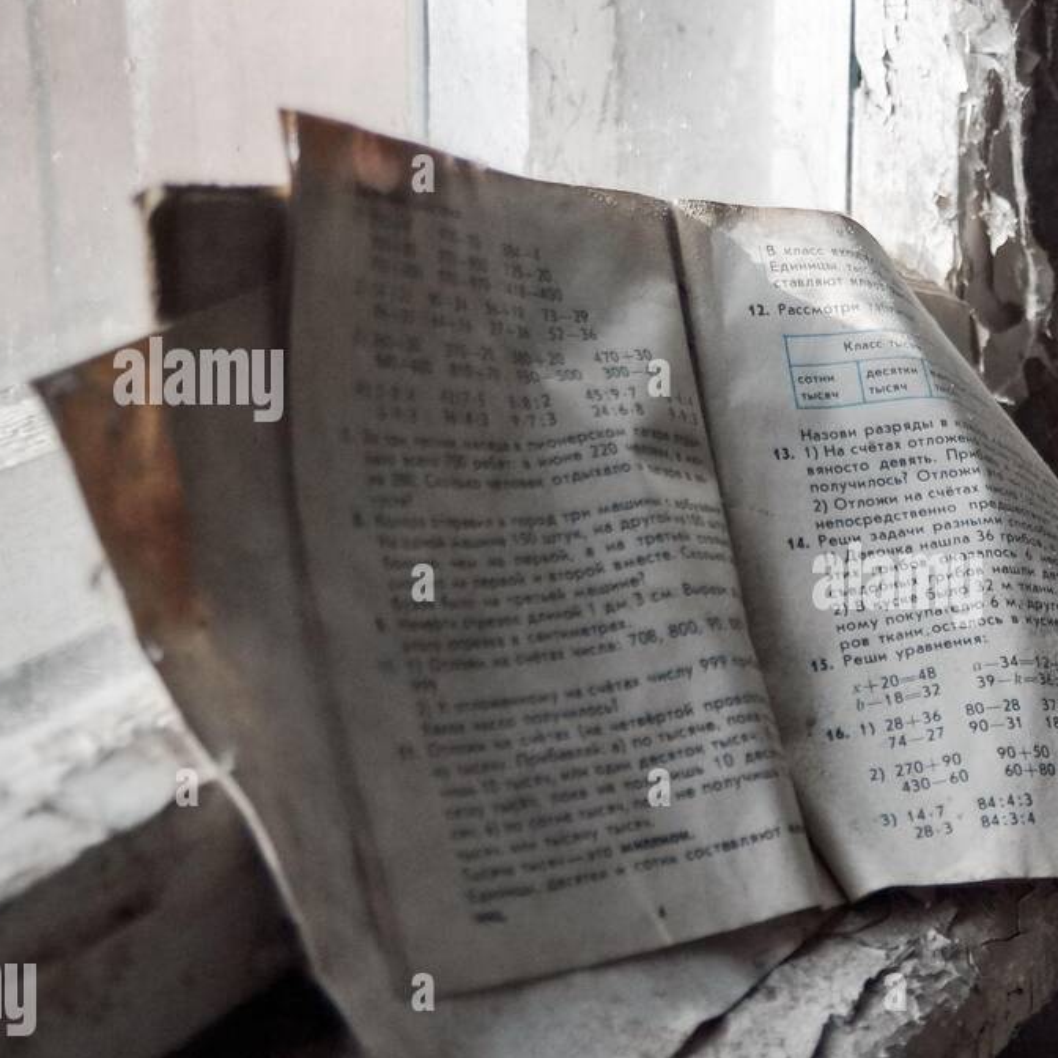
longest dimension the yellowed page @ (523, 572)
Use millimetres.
180 mm
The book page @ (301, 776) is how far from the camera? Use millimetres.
493 mm
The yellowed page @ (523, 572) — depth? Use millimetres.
542 mm
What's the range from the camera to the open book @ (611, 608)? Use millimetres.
547 mm
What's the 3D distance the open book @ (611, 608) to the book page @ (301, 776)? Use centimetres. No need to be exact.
9 cm
